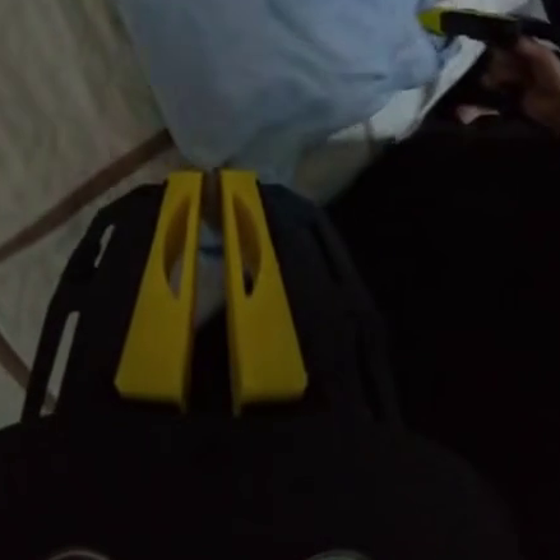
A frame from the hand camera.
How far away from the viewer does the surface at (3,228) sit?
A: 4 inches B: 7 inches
B
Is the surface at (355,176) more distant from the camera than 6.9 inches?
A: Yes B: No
A
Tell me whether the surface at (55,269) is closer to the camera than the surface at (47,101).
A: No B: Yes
A
